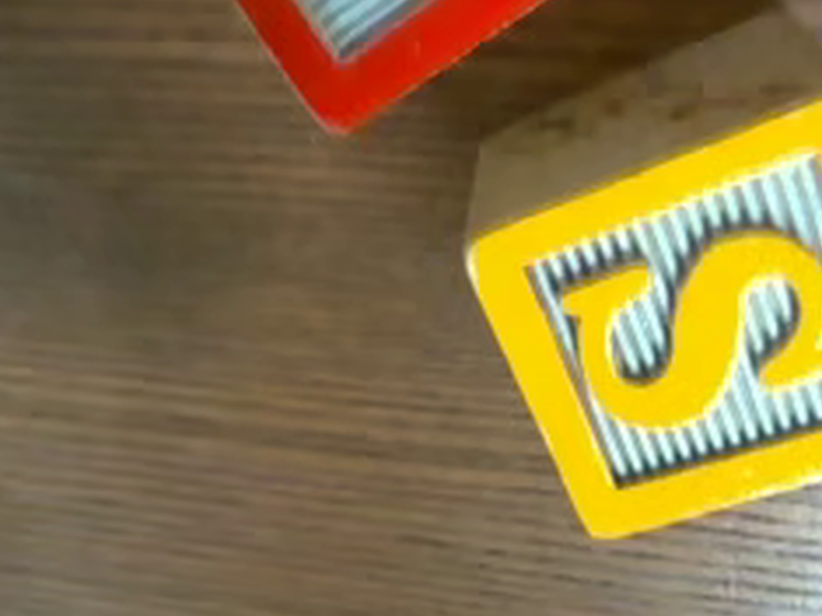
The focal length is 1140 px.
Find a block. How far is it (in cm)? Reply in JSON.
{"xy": [694, 243], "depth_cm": 8.6}
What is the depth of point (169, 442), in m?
0.143
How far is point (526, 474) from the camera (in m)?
0.134
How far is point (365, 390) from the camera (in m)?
0.133
